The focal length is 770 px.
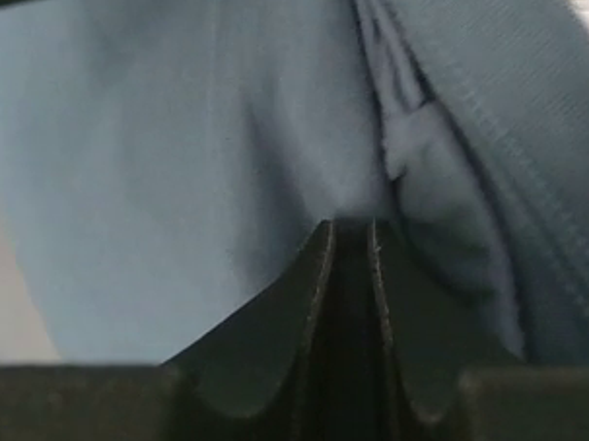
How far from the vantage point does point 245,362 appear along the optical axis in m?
0.08

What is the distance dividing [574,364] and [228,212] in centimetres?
7.6

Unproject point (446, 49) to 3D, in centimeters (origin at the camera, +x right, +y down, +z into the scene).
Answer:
(2.6, -2.9, 12.7)

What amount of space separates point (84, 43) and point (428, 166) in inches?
4.49

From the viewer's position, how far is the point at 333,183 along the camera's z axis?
0.478 feet

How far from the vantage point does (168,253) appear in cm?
19.7

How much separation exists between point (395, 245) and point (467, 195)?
0.049 ft

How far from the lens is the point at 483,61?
122 mm

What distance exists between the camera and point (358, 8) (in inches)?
5.42

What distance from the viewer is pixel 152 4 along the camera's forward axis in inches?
7.05

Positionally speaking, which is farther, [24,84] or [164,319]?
[24,84]

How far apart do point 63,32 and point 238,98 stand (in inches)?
3.13

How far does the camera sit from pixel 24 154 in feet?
0.81

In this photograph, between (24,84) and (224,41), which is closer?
(224,41)

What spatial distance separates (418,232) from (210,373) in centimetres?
6.9

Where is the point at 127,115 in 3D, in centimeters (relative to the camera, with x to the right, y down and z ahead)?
(-4.2, -2.7, 19.6)

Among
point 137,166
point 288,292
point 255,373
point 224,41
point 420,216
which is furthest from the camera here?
point 137,166

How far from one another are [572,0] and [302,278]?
0.06m

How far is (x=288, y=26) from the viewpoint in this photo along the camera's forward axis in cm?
14.4

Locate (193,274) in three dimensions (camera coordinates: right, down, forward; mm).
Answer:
(-24, 13, 190)

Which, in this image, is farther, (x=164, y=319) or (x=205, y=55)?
(x=164, y=319)

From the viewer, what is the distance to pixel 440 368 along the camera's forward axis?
8.0cm

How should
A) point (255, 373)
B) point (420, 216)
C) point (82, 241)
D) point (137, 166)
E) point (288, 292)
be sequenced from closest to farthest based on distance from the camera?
point (255, 373)
point (288, 292)
point (420, 216)
point (137, 166)
point (82, 241)
